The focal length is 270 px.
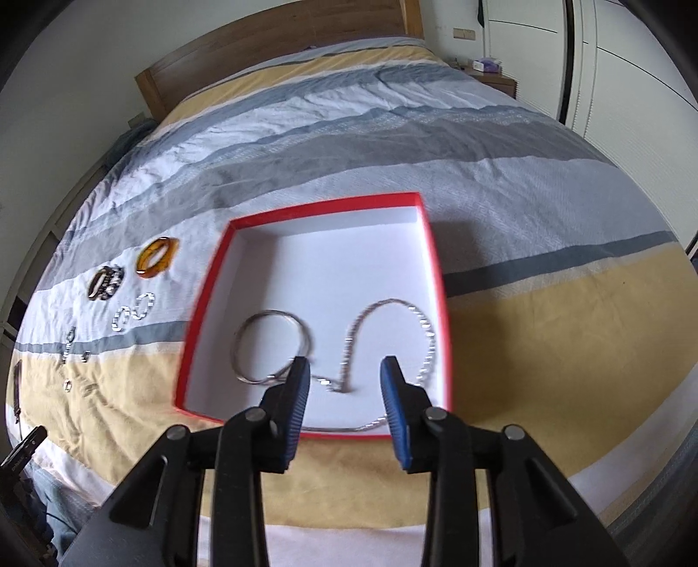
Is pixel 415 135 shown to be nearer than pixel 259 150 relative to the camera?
Yes

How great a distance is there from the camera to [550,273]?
0.654ft

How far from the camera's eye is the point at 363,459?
0.503 ft

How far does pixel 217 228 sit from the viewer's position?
32.2 centimetres

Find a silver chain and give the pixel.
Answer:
(429,339)

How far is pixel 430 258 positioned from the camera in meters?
0.20

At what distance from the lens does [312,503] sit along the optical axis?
0.14m

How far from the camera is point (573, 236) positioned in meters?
0.21

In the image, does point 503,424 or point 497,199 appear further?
point 497,199

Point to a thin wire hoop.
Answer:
(271, 345)

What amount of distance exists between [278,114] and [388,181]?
49.7cm

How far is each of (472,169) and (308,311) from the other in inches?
10.90

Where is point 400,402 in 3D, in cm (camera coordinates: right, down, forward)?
(1.9, 3.7, 8.4)

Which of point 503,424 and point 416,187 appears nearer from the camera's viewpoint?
point 503,424

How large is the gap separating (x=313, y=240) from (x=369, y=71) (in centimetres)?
95.8

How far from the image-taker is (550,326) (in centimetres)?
17.6

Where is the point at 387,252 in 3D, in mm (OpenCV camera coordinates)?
(39, -39, 248)

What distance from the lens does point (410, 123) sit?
0.40 m

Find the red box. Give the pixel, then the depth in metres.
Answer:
(436,279), 0.184 metres

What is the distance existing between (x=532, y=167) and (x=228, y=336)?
447 millimetres
